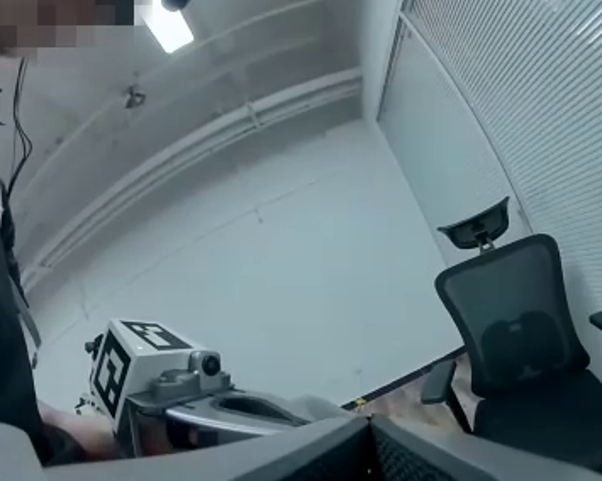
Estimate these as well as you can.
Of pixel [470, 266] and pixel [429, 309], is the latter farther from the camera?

yes

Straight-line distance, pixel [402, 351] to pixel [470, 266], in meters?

about 1.53 m

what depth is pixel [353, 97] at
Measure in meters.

about 2.61 m

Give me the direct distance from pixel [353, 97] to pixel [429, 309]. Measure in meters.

about 2.31 m

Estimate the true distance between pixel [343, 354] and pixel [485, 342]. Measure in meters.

about 1.62 m

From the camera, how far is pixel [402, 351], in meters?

about 2.11 m

